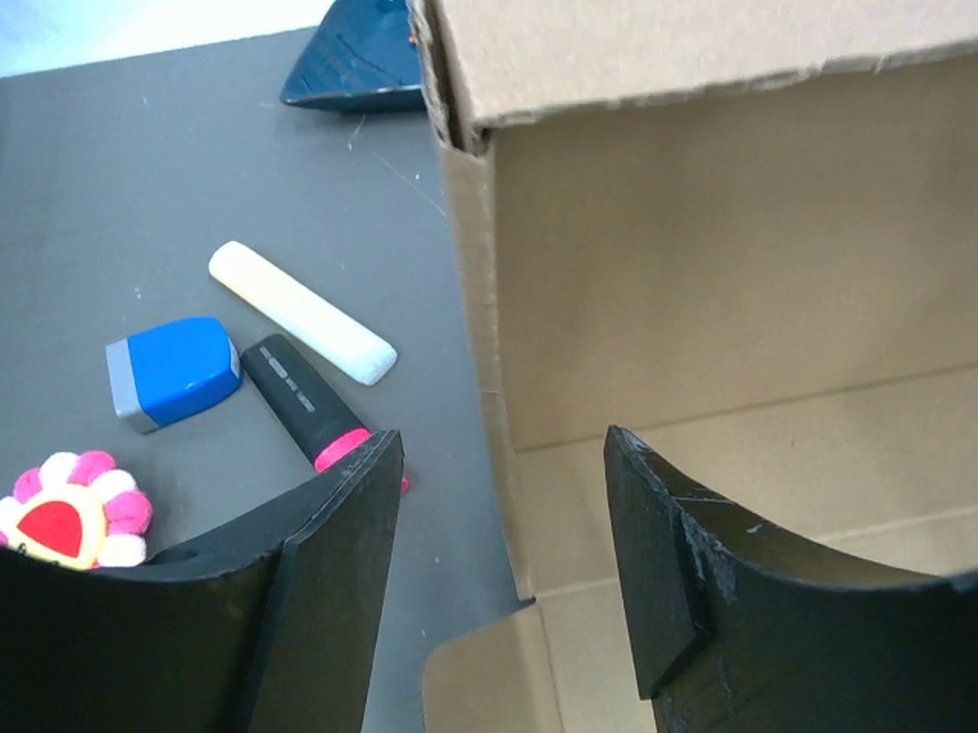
Only counting the approach direction, the pink-and-white plush flower at (69,512) is forward of the fingertip plane by 0.02 metres.
The lateral move that lines the hand up with the pink-and-white plush flower at (69,512) is 0.17 metres to the left.
The side-to-side move that centers the gripper on the dark blue dish at (359,61) is 0.10 metres to the left.
In the gripper's forward direction, the gap from the tips to the dark blue dish at (359,61) measures 0.34 metres.
